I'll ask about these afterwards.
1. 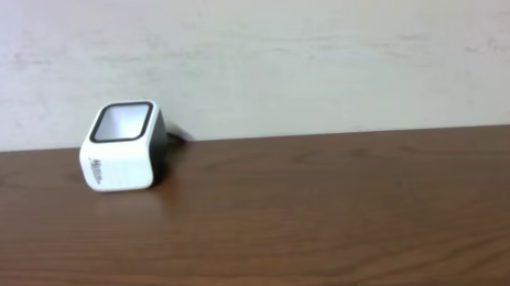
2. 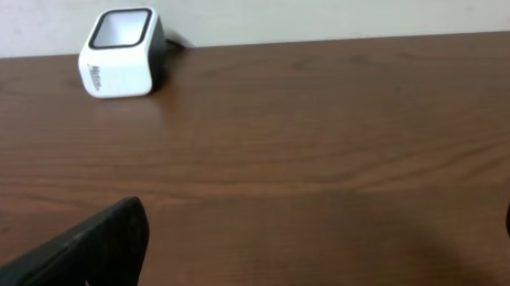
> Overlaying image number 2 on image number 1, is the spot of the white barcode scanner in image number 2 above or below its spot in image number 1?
Above.
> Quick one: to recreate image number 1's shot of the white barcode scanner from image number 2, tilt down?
No.
